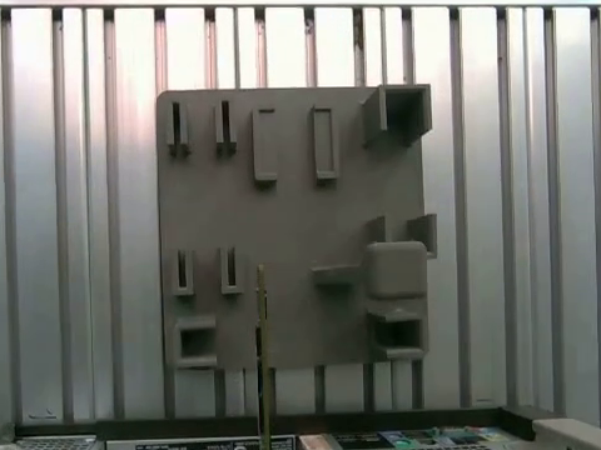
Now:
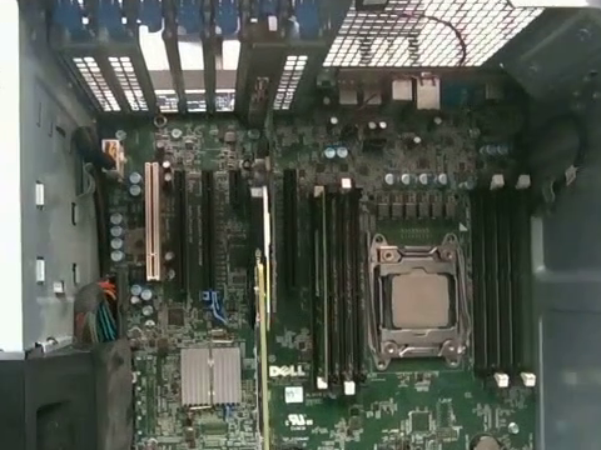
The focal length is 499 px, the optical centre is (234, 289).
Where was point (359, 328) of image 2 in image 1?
out of view
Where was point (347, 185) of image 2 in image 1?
out of view
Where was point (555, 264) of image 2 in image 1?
out of view
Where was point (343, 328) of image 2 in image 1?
out of view
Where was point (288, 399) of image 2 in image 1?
out of view
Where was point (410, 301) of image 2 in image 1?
out of view
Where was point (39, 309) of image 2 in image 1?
out of view
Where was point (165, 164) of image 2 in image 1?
out of view
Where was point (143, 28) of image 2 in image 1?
out of view
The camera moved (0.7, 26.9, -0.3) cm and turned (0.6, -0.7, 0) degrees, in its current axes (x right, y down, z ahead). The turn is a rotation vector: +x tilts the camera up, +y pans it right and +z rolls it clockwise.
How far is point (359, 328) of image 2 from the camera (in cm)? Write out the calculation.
In image 1: out of view, so can't triangulate
Depth ≈ 37.3 cm
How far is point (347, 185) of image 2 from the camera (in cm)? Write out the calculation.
In image 1: out of view, so can't triangulate
Depth ≈ 35.7 cm
